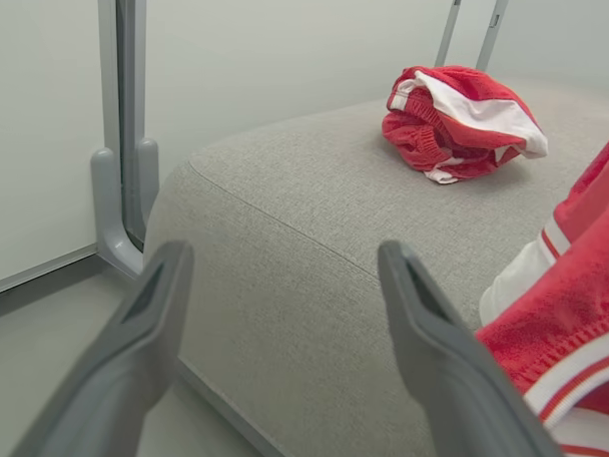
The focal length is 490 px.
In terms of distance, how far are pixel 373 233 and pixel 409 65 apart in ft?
3.589

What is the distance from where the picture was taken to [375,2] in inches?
43.70

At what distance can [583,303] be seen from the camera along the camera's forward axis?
183 millimetres

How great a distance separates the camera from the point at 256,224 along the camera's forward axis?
44.7 cm

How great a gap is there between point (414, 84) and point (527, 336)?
34.3 centimetres

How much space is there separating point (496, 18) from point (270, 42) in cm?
81.4

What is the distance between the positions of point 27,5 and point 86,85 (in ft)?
0.413

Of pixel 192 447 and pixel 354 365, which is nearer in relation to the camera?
pixel 354 365

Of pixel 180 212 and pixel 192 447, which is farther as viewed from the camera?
pixel 192 447

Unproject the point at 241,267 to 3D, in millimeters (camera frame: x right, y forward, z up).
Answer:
(-57, 450, -35)

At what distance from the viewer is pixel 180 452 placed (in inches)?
23.29

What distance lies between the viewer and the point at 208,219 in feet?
1.569

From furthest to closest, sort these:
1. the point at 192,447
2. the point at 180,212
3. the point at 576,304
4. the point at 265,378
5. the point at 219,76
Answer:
the point at 219,76, the point at 192,447, the point at 180,212, the point at 265,378, the point at 576,304

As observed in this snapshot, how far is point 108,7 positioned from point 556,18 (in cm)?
116.0

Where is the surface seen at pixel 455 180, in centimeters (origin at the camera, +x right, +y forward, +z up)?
(14.8, 48.0, 4.7)

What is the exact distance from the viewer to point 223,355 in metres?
0.497

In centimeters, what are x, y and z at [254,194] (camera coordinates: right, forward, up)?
(-4.7, 46.6, 3.2)

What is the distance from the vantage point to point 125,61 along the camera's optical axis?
70.4 centimetres

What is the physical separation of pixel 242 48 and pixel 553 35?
91.4 cm

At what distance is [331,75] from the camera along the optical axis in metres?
1.110

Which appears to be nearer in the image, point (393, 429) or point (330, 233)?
point (393, 429)

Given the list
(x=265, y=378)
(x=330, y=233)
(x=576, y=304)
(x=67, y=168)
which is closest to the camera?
(x=576, y=304)

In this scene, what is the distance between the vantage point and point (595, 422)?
19.6 centimetres
